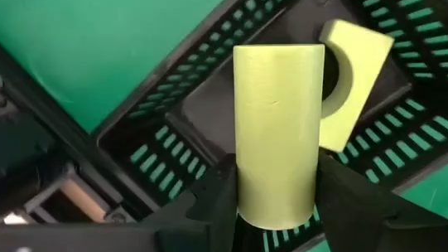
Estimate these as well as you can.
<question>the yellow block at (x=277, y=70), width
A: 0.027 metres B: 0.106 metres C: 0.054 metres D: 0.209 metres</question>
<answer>A</answer>
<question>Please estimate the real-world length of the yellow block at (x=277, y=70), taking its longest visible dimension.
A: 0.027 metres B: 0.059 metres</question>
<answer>B</answer>
